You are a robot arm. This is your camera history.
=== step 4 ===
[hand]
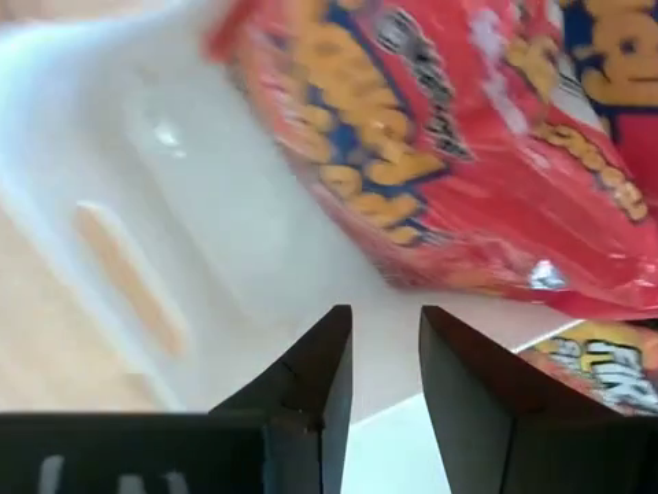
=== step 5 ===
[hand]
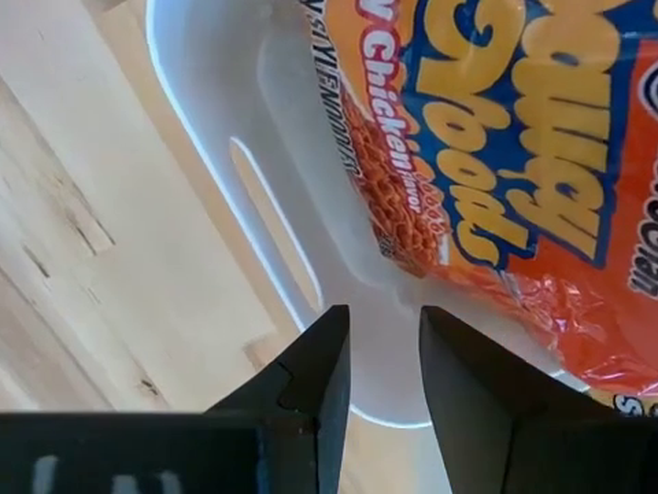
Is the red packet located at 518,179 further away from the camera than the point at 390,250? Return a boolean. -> False
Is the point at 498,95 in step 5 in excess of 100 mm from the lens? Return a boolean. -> False
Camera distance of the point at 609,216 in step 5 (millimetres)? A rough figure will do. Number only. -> 83
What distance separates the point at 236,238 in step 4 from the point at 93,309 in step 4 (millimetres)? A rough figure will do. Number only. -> 75
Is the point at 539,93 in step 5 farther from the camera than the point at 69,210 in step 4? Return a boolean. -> False
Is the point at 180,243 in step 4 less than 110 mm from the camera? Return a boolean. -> False
